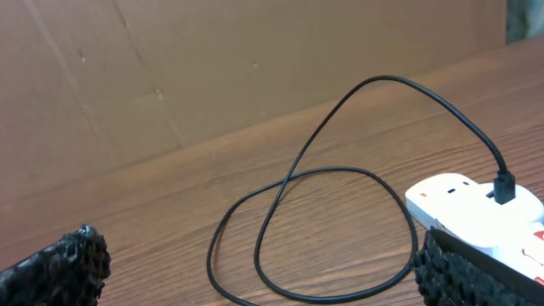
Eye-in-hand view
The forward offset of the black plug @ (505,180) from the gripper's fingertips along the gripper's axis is 13.4 centimetres.
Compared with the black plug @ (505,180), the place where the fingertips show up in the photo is lower.
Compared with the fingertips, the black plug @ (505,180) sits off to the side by 18.2 centimetres to the right.
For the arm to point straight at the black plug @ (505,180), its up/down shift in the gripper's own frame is 6.8 centimetres down.
